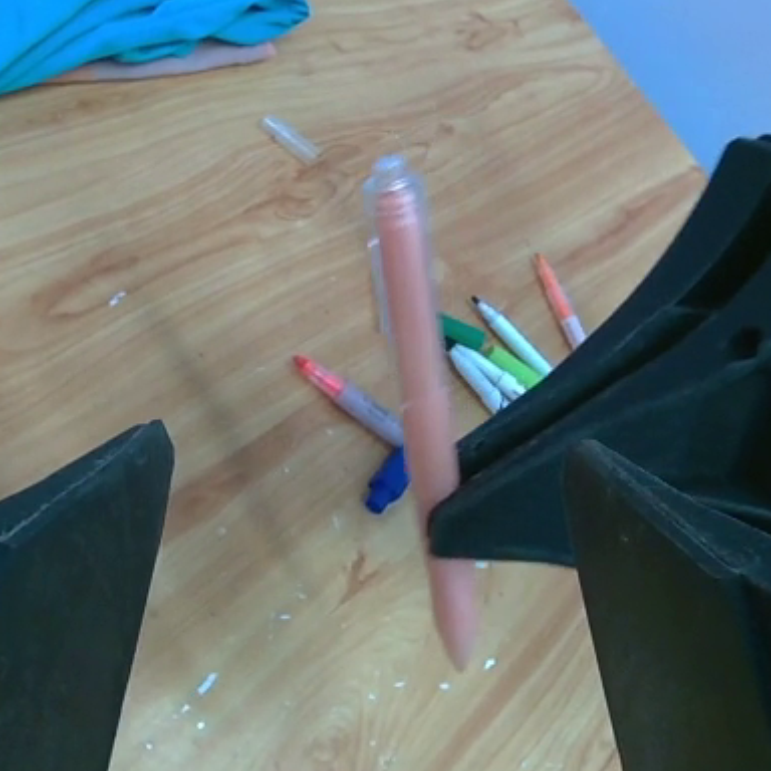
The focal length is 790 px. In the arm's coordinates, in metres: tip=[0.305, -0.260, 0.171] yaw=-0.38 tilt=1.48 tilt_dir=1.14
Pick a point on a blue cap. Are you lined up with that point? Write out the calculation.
Blue cap: pixel (388, 484)
Where the gripper would land if it went straight down: (135, 629)
Gap right in the image: about 0.093 m
Gap up in the image: about 0.071 m
Image right, in the arm's axes = (cos(yaw), sin(yaw)) = (cos(-0.38), sin(-0.38)) = (0.929, -0.371)
Image up, in the arm's axes = (-sin(yaw), cos(yaw)) = (0.371, 0.929)
Move = gap right * image right + gap up * image up = 0.093 * (0.929, -0.371) + 0.071 * (0.371, 0.929) = (0.113, 0.031) m
Goal = tip + move = (0.305, -0.260) + (0.113, 0.031) = (0.418, -0.229) m
Distance to move = sqrt(0.113^2 + 0.031^2) = 0.117 m
Lined up (within 0.02 m)? 0.117 >= 0.02, so no
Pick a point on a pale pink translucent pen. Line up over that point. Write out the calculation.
Pale pink translucent pen: pixel (392, 191)
Where the gripper would land if it went straight down: (135, 629)
Gap right in the image: about -0.009 m, ignoring height (the point only appears right of the landing spot because of the viewpoint)
Gap up in the image: about 0.041 m
Image right, in the arm's axes = (cos(yaw), sin(yaw)) = (cos(-0.38), sin(-0.38)) = (0.929, -0.371)
Image up, in the arm's axes = (-sin(yaw), cos(yaw)) = (0.371, 0.929)
Move = gap right * image right + gap up * image up = -0.009 * (0.929, -0.371) + 0.041 * (0.371, 0.929) = (0.007, 0.041) m
Goal = tip + move = (0.305, -0.260) + (0.007, 0.041) = (0.312, -0.219) m
Distance to move = sqrt(0.007^2 + 0.041^2) = 0.042 m
Lined up before moving (within 0.02 m)? 0.042 >= 0.02, so no
